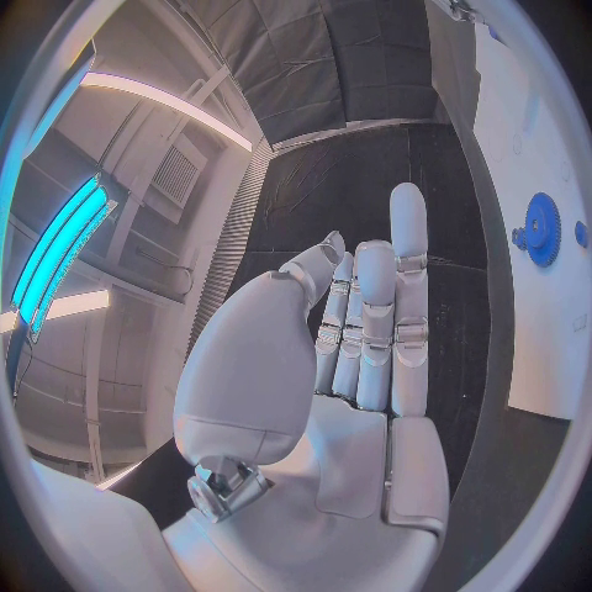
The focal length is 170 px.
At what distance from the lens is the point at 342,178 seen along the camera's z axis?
88.1 cm

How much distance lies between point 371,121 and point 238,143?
1413 mm

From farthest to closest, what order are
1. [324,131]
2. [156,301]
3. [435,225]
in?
[156,301], [324,131], [435,225]

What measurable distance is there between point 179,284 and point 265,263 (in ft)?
4.31

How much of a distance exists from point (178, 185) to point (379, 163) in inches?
81.86

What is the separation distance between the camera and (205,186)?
6.101ft

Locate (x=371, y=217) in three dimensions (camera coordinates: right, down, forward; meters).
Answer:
(0.362, -0.315, 0.748)

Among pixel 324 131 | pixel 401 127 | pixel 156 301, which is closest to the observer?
pixel 401 127

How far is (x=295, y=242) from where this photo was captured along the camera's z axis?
946 millimetres

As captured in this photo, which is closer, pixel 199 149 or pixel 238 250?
pixel 238 250

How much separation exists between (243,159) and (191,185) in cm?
71.1

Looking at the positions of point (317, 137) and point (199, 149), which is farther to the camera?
point (199, 149)

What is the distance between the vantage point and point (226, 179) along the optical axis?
5.700 ft

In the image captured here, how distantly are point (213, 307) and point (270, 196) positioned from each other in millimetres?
827

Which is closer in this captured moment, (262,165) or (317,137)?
(317,137)

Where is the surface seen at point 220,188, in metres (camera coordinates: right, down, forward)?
(-0.962, -1.067, 1.750)

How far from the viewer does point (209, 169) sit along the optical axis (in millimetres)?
1857

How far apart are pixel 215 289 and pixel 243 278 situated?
0.36 meters

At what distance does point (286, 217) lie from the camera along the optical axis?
1028 millimetres

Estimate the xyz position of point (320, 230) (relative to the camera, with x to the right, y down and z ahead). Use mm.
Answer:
(116, -293, 881)

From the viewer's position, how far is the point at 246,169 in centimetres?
153.2

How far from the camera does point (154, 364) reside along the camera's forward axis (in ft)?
4.51

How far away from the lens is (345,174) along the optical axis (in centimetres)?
87.4
